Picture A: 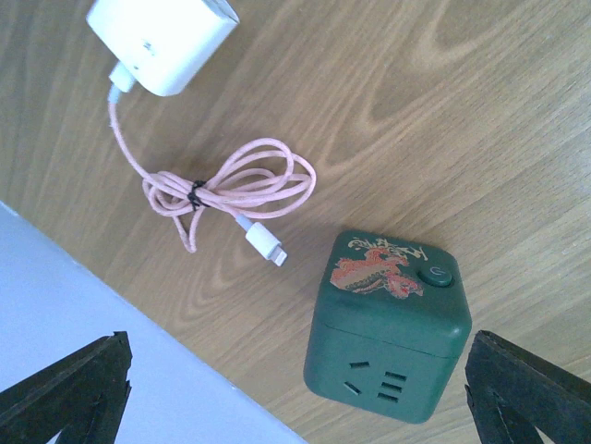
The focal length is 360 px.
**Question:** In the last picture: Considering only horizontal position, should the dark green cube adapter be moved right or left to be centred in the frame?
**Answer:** left

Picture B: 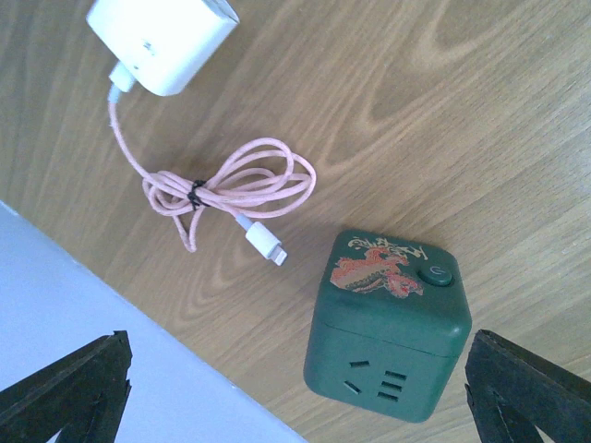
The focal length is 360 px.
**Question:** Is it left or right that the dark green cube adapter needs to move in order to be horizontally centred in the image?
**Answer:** left

